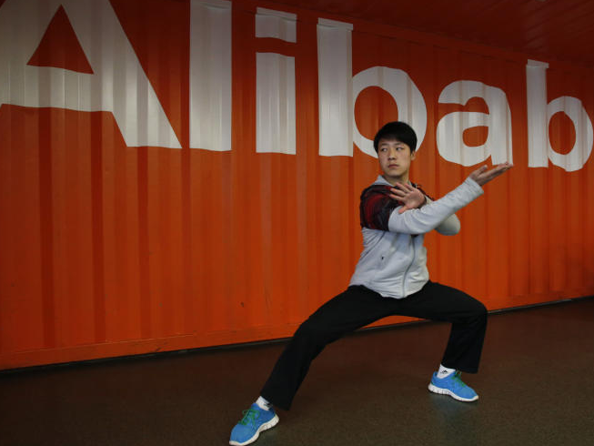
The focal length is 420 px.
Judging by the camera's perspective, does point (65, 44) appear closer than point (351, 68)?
Yes

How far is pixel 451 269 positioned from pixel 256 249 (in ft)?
6.19

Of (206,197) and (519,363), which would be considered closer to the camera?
(519,363)

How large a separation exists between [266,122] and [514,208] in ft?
8.86

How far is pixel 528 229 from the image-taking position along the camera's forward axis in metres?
4.21

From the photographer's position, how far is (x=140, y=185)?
310cm

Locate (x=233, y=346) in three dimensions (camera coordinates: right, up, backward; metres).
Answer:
(-0.47, -0.94, -3.30)

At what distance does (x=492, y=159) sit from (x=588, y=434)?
2.89 m

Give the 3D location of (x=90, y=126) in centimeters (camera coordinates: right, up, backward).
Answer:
(-137, 65, -300)

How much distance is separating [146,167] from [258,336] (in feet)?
4.90

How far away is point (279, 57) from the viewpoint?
133 inches

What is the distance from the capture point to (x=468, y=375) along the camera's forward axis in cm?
249

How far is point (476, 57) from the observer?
13.2 feet

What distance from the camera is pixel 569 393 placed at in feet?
7.02

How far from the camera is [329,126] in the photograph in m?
3.51

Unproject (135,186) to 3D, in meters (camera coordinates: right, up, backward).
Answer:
(-1.10, 0.26, -3.08)

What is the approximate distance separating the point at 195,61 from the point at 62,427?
2425 mm

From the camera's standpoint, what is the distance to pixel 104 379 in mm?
2736

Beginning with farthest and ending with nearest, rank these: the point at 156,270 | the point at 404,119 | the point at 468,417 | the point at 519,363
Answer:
the point at 404,119 > the point at 156,270 > the point at 519,363 > the point at 468,417

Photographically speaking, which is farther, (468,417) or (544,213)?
(544,213)

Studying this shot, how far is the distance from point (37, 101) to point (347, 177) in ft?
7.23

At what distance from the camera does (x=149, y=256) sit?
10.2 ft

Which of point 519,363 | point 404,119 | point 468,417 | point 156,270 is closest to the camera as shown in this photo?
point 468,417
